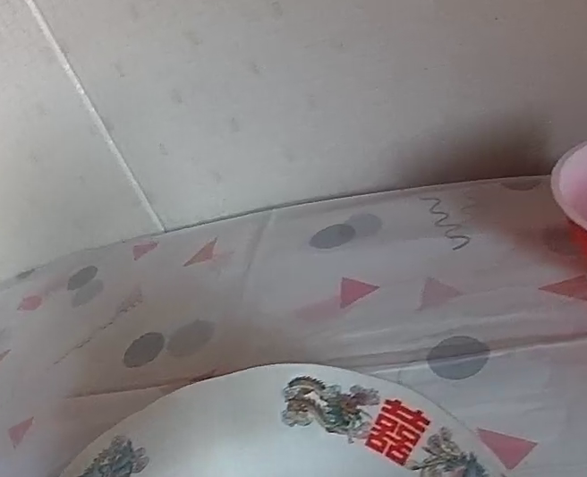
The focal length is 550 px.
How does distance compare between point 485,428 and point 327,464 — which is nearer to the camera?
point 327,464

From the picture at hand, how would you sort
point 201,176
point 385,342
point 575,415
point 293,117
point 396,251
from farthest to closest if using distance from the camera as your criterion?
point 201,176, point 293,117, point 396,251, point 385,342, point 575,415

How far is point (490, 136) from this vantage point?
403 mm

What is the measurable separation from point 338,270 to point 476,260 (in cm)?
8.6

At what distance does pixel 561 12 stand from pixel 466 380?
276 mm

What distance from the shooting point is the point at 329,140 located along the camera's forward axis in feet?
1.386

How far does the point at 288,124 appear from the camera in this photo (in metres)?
0.417

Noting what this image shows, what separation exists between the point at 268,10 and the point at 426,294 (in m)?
0.224

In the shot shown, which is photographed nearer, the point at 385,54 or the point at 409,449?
the point at 409,449

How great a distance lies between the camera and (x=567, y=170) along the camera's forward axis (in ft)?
0.907

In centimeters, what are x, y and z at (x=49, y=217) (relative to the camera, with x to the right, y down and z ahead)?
(-22.5, -3.0, 48.2)

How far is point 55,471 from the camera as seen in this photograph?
28.3 centimetres

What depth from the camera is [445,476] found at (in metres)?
0.168

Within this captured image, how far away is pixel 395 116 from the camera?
1.326 ft

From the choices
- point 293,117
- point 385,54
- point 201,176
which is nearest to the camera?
point 385,54

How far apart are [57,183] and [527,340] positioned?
0.398 m

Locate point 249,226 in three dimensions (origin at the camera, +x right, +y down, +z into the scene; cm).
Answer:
(-3.4, -0.9, 42.9)

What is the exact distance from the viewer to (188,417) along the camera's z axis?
222 millimetres

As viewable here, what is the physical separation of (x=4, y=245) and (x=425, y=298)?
0.416 metres

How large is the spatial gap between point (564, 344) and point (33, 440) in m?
0.320

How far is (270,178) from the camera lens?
447mm

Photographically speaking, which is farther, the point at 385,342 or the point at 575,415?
the point at 385,342

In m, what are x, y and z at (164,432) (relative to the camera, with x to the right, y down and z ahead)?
(-0.056, 0.081, 0.220)
